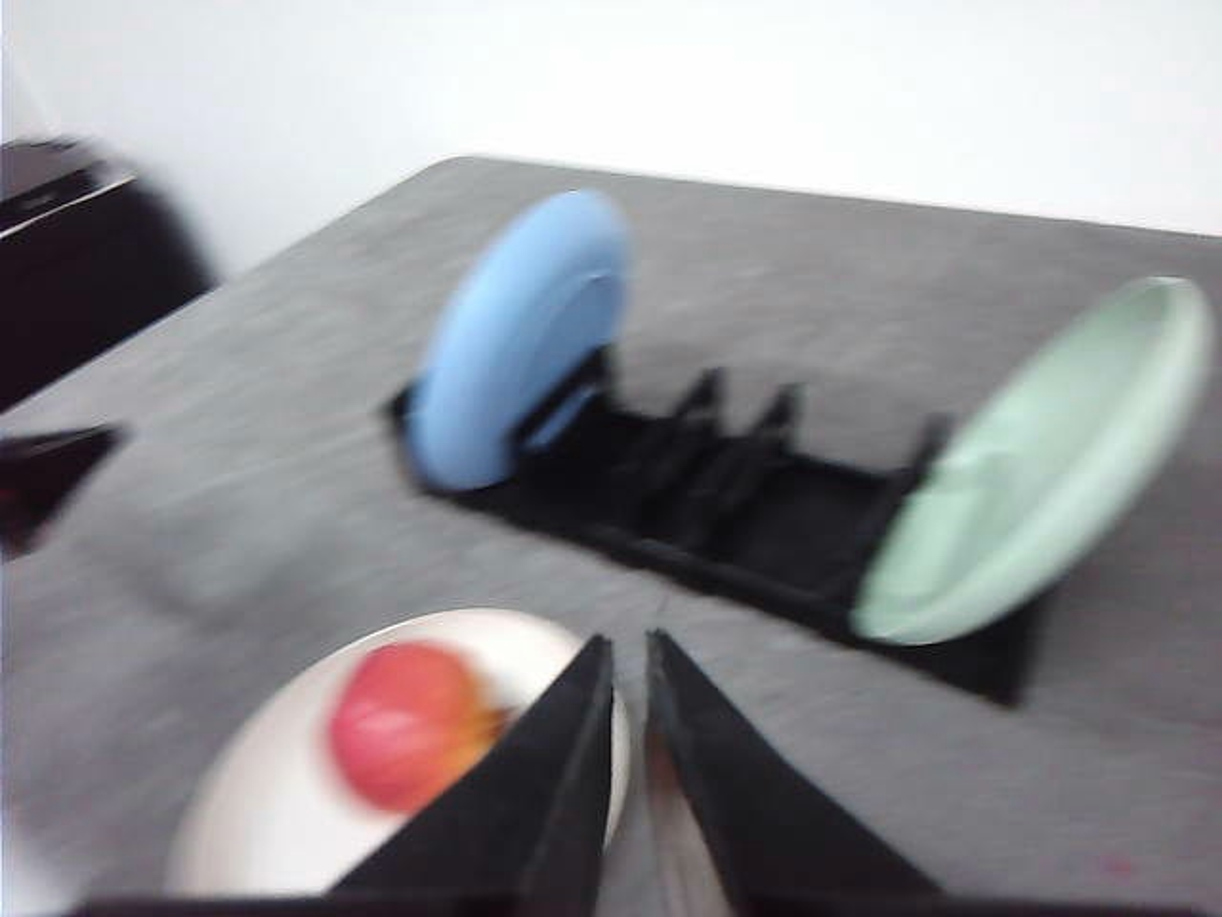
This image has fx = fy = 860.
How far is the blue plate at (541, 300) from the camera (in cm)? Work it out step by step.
Real size ≈ 19.5 cm
Edge pixels: (418, 470), (613, 208)
Size in the image = √((613 - 418)² + (470 - 208)²) = 327 px
Distance from the camera = focal length · real size / size in the image = 860 · 19.5 / 327 = 51.3 cm
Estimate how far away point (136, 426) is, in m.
0.733
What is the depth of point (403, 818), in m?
0.403
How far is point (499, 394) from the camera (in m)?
0.480
